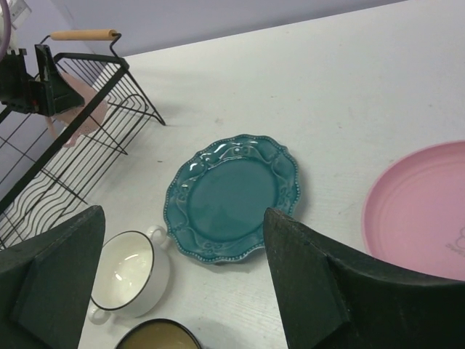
### Hit the white mug from its left side, as seen in the image: would it move toward the picture's middle?
Yes.

### In the camera image, with column numbers increasing leftward, does the white mug have a larger or smaller column number than the gripper?
Larger.

### With the camera turning rightward, would whatever is at the centre of the current view leave the shot later or earlier than the pink plate located at (432,203)?
Earlier.

